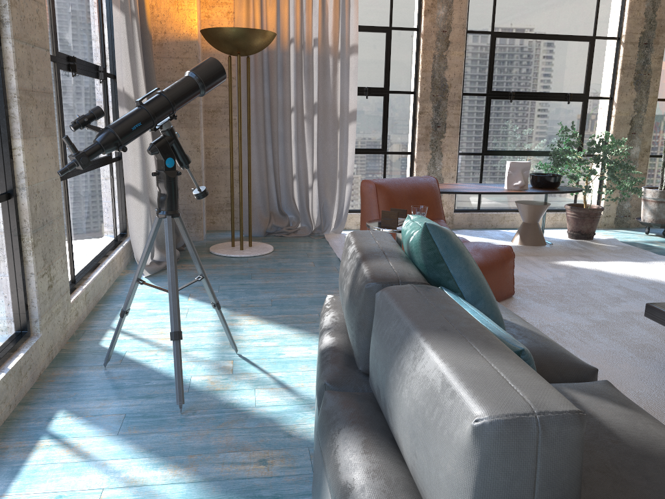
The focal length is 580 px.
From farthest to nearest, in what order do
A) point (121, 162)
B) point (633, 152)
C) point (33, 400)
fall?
point (633, 152) → point (121, 162) → point (33, 400)

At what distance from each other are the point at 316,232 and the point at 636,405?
427cm

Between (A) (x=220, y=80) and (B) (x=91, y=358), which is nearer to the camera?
(A) (x=220, y=80)

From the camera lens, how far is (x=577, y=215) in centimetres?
575

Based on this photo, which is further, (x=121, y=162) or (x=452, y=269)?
(x=121, y=162)

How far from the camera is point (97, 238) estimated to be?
3914mm

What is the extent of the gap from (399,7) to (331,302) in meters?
4.27

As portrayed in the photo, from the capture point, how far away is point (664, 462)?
135cm

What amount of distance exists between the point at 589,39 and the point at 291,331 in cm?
500

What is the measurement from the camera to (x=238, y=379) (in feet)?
8.53

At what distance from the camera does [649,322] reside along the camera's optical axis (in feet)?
11.2

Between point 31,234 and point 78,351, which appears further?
point 78,351

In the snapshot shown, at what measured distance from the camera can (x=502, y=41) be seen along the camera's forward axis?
6045mm

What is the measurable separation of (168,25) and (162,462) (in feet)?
13.5

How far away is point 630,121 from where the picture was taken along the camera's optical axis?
6356 millimetres

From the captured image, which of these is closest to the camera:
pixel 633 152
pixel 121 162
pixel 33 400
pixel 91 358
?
pixel 33 400

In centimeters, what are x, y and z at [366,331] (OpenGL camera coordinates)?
(11, -26, -180)

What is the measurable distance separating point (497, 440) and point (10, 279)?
2240 millimetres

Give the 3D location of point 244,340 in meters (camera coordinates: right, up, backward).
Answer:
(-0.47, -0.48, -3.05)

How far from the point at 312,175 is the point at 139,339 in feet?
10.1

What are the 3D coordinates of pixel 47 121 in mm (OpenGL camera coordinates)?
(-1353, 606, -2737)

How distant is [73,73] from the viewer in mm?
3410

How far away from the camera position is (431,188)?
13.5ft
